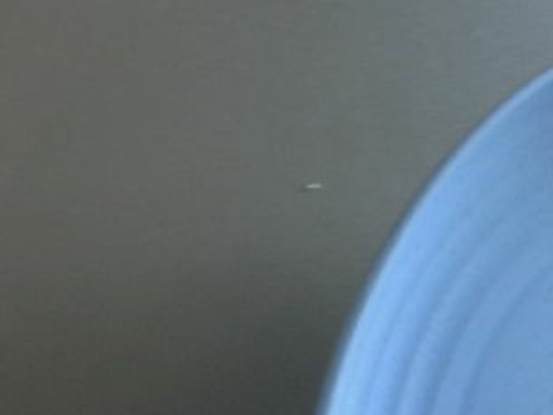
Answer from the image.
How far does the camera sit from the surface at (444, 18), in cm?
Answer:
24.8 cm
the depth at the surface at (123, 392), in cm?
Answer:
21.3 cm
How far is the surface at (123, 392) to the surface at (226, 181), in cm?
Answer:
6.0 cm
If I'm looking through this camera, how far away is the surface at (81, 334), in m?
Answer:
0.210 m
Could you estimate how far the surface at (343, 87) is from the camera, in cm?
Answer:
23.7 cm
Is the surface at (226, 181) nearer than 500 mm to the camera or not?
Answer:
yes
